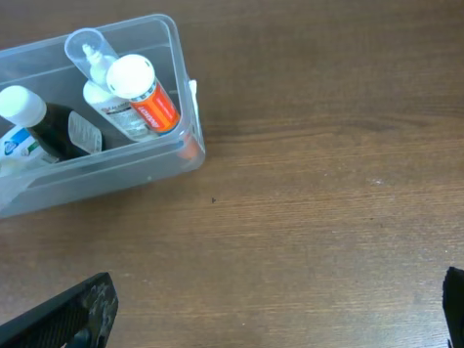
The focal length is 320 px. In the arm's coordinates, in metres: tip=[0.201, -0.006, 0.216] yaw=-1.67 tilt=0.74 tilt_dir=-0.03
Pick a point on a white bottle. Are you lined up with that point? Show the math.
White bottle: pixel (90, 53)
Going straight down, the gripper lands at: (282, 281)
Gap right in the picture ≈ -0.139 m
Gap up in the picture ≈ 0.162 m
Picture right, in the arm's axes = (cos(yaw), sin(yaw)) = (cos(-1.67), sin(-1.67)) = (-0.099, -0.995)
Picture up, in the arm's axes = (-sin(yaw), cos(yaw)) = (0.995, -0.099)
Move = gap right × picture right + gap up × picture up = -0.139 × (-0.099, -0.995) + 0.162 × (0.995, -0.099) = (0.175, 0.122) m
Goal = tip + move = (0.201, -0.006) + (0.175, 0.122) = (0.376, 0.116) m
Length of the move = √(0.175² + 0.122²) = 0.213 m
Lined up (within 0.02 m)? 0.213 ≥ 0.02, so no
